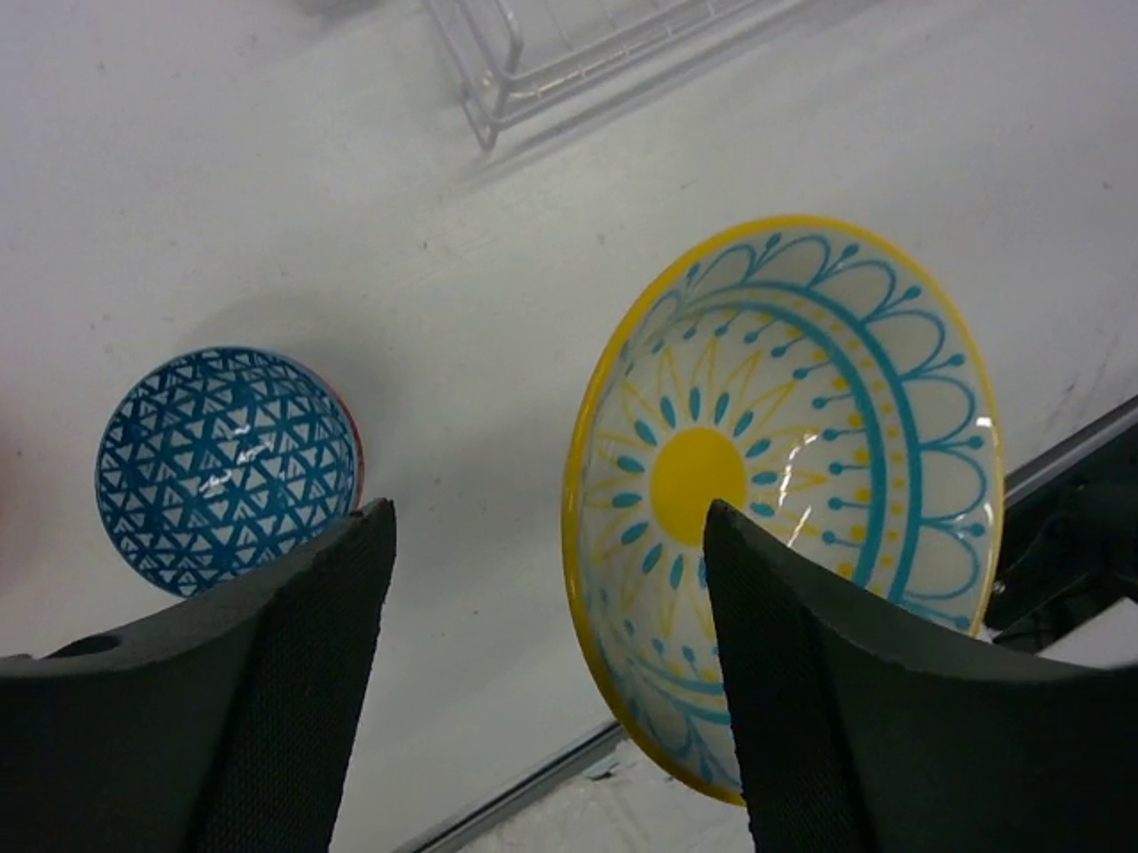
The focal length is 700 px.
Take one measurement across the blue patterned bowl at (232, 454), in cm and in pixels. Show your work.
Actual size ≈ 11.9 cm
Edges: (101, 520), (340, 401)
Size in the image = √((340 − 101)² + (520 − 401)²) = 267 px
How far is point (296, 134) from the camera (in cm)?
37.0
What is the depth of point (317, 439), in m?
0.358
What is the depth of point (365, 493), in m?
0.396
